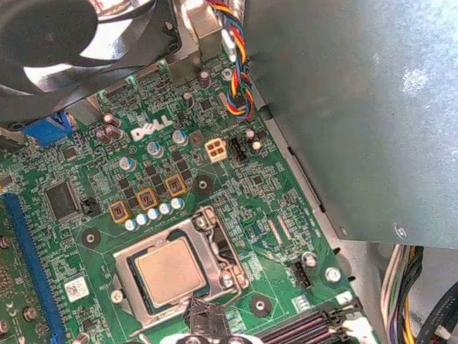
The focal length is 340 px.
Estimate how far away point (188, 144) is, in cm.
21.2
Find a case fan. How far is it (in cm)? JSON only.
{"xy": [39, 33], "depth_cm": 11.7}
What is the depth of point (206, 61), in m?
0.22
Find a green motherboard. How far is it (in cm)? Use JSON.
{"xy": [252, 201], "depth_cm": 20.2}
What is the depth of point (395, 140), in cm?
10.4
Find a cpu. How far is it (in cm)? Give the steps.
Pixel: (168, 274)
Endpoints: (144, 283), (195, 260)
Apparent size = √((195 - 144)² + (283 - 260)²) = 56 px
True size ≈ 3.3 cm
Depth = focal length × true size / apparent size = 340 × 3.3 / 56 = 20.0 cm
